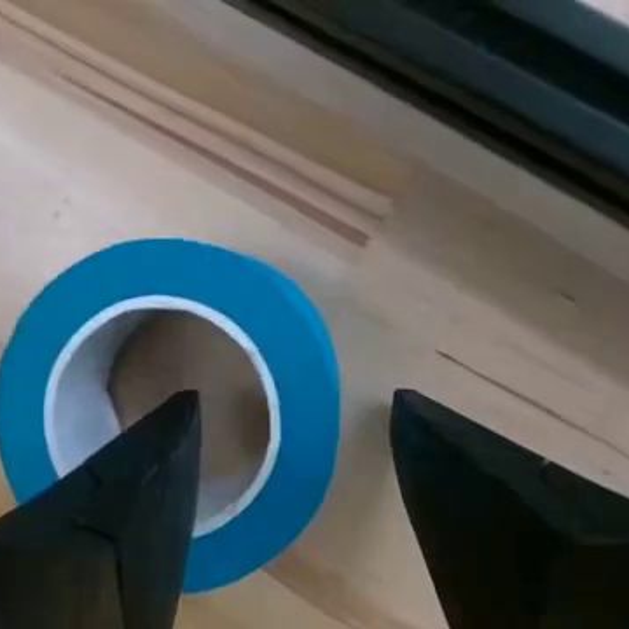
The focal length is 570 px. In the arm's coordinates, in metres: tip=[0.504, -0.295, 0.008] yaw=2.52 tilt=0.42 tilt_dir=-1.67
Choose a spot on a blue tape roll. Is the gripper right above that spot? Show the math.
Blue tape roll: pixel (308, 392)
Going straight down, the gripper lands at: (302, 412)
Gap right in the picture ≈ 0.002 m
Gap up in the picture ≈ 0.005 m
Picture right, in the arm's axes = (cos(yaw), sin(yaw)) = (cos(2.52), sin(2.52)) = (-0.813, 0.582)
Picture up, in the arm's axes = (-sin(yaw), cos(yaw)) = (-0.582, -0.813)
Move = gap right * picture right + gap up * picture up = 0.002 * (-0.813, 0.582) + 0.005 * (-0.582, -0.813) = (-0.005, -0.003) m
Target = tip + move = (0.504, -0.295) + (-0.005, -0.003) = (0.499, -0.298) m
Length of the move = sqrt((-0.005)^2 + (-0.003)^2) = 0.006 m
Lined up (within 0.02 m)? 0.006 < 0.02, so yes
